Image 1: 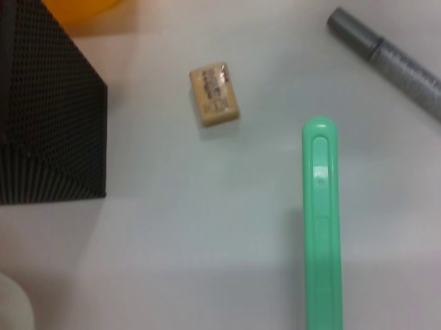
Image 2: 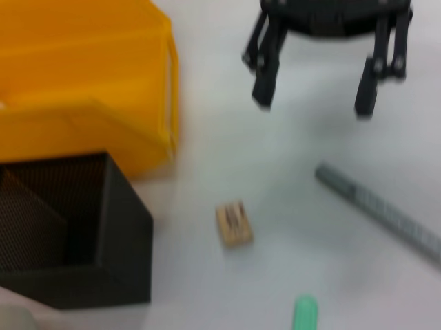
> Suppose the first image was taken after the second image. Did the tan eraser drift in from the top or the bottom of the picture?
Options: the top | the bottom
the bottom
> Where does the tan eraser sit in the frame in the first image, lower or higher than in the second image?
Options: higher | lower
higher
